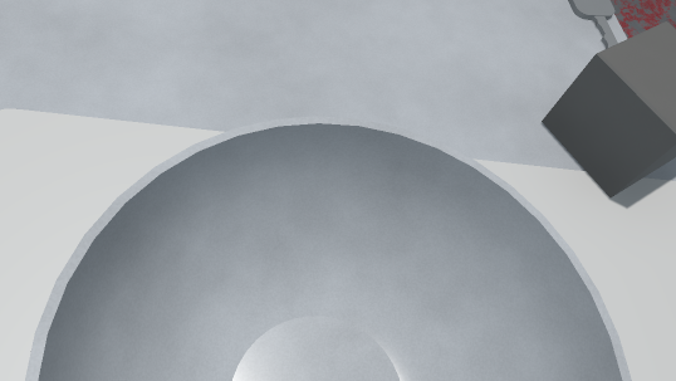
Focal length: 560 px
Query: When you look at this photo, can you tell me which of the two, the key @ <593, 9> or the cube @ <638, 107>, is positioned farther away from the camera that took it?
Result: key
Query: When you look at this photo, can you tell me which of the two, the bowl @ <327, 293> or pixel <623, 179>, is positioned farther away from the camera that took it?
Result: pixel <623, 179>
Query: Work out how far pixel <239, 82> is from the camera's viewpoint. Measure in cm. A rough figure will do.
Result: 28
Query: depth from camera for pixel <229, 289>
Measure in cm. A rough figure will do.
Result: 21
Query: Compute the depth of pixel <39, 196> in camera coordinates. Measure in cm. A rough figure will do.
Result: 23
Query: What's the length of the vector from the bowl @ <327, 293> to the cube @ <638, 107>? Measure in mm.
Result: 158
